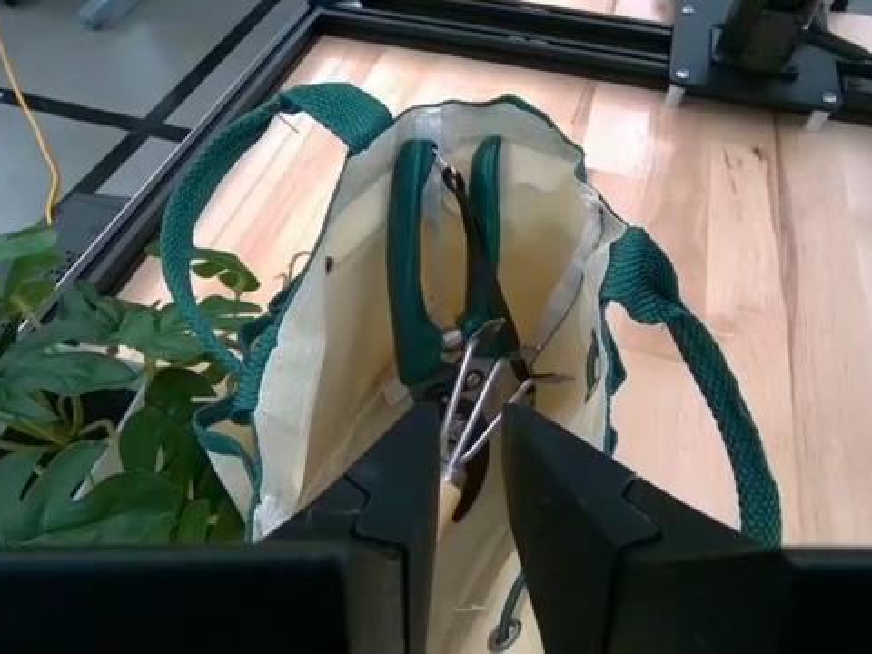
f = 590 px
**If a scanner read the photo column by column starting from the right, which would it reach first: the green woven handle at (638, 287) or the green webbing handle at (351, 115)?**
the green woven handle

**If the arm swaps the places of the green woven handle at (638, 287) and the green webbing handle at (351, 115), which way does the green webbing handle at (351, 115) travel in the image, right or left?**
right

